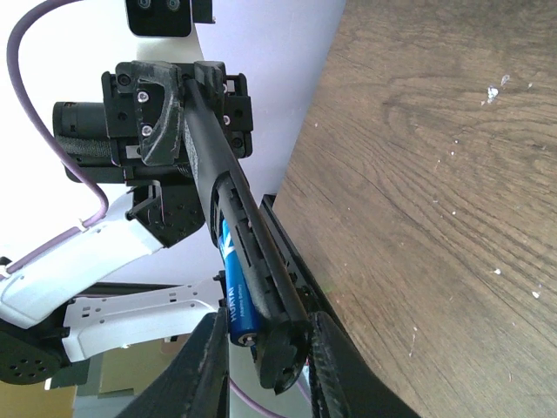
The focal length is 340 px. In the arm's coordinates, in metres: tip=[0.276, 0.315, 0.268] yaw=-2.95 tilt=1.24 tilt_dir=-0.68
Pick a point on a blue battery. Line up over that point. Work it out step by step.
Blue battery: at (242, 315)
Going straight down, the gripper lands at: (282, 331)
Error right in the image: about 0.000 m
Error up in the image: about 0.003 m
Image right, in the arm's axes = (cos(yaw), sin(yaw)) = (cos(-2.95), sin(-2.95)) = (-0.982, -0.190)
Image up, in the arm's axes = (-sin(yaw), cos(yaw)) = (0.190, -0.982)
Move = error right * image right + error up * image up = 0.000 * (-0.982, -0.190) + 0.003 * (0.190, -0.982) = (0.001, -0.003) m
Target = tip + move = (0.276, 0.315) + (0.001, -0.003) = (0.277, 0.312) m
Length of the move = sqrt(0.001^2 + (-0.003)^2) = 0.003 m
Already lined up (within 0.02 m)? 0.003 < 0.02, so yes
